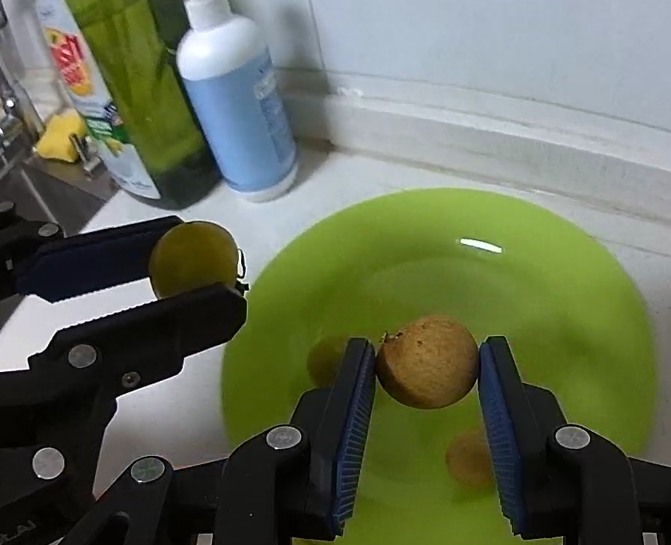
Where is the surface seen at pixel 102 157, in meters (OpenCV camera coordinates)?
(-0.202, -0.090, 0.349)

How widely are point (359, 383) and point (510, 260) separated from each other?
0.177m

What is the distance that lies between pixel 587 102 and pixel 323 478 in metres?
0.263

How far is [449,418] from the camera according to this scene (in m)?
0.211

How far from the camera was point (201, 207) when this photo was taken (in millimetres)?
359

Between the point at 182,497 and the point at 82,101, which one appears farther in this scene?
the point at 82,101

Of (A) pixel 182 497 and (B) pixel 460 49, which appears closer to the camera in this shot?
(A) pixel 182 497

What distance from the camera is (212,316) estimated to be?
0.121 metres

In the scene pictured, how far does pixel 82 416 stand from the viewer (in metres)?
0.084

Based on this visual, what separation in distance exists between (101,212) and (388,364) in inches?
14.55

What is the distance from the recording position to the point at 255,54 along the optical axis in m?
0.262

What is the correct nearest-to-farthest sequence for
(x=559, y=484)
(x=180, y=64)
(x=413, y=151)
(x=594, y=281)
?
(x=559, y=484), (x=594, y=281), (x=180, y=64), (x=413, y=151)

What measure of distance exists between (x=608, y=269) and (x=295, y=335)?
176mm

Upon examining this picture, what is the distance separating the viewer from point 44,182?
0.507 meters

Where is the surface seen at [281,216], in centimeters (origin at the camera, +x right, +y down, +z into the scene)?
(-4.0, -4.0, 33.3)

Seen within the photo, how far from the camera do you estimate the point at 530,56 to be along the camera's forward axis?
236mm

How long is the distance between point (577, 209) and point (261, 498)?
11.03 inches

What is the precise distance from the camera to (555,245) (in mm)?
240

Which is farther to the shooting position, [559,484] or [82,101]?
[82,101]

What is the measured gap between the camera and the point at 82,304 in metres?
0.323

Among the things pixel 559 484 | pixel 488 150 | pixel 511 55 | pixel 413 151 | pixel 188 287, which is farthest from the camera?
pixel 413 151

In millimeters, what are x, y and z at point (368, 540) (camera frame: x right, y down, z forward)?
(9, 115, 173)

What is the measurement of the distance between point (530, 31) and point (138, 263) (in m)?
0.237
